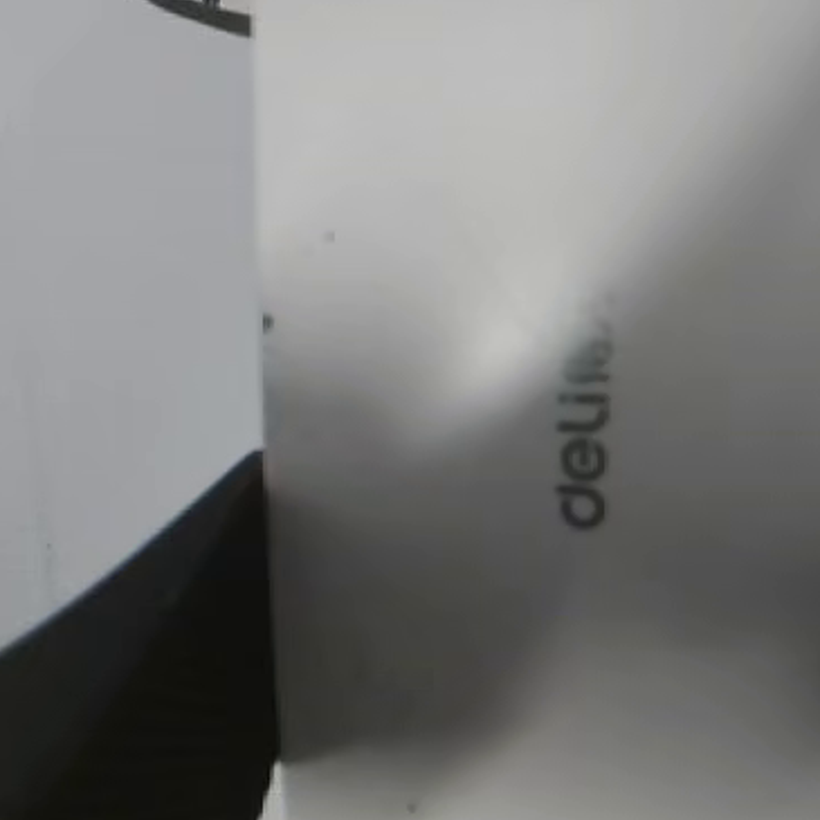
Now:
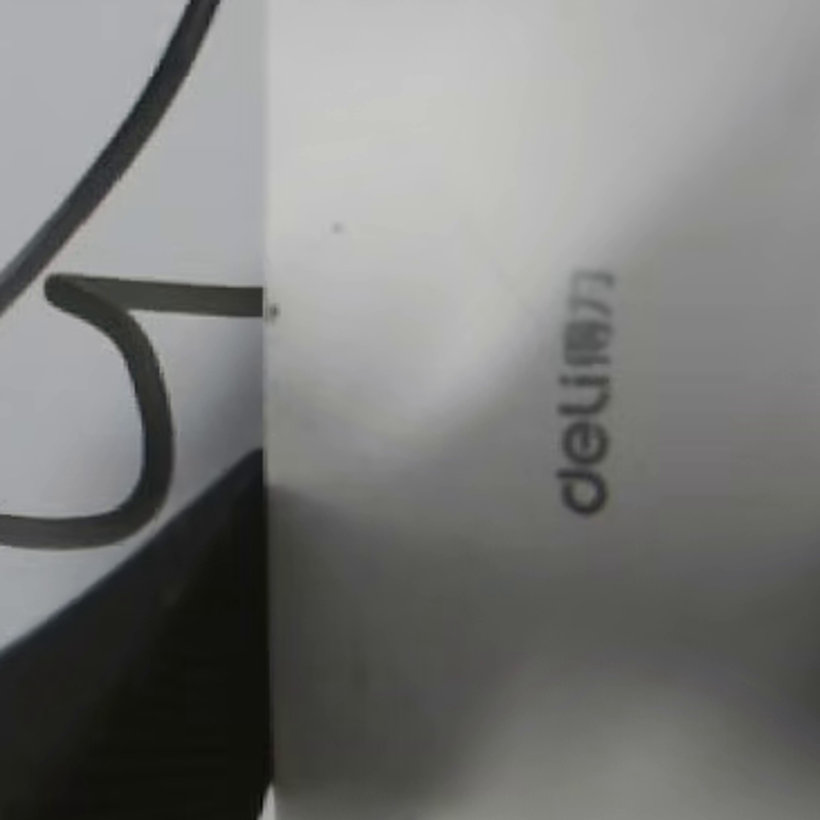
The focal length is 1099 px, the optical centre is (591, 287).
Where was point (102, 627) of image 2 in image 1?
on the gripper
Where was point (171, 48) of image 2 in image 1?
out of view
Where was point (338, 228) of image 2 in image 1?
moved
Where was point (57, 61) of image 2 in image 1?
out of view
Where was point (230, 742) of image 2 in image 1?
on the gripper
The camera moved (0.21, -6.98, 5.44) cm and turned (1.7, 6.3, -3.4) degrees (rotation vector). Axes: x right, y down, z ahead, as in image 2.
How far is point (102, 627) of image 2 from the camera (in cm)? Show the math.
Same point in image 1: it moves with the camera, so can't triangulate
Estimated depth ≈ 8.3 cm
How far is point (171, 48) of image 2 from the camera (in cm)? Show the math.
Same point in image 1: out of view, so can't triangulate
Estimated depth ≈ 14.3 cm
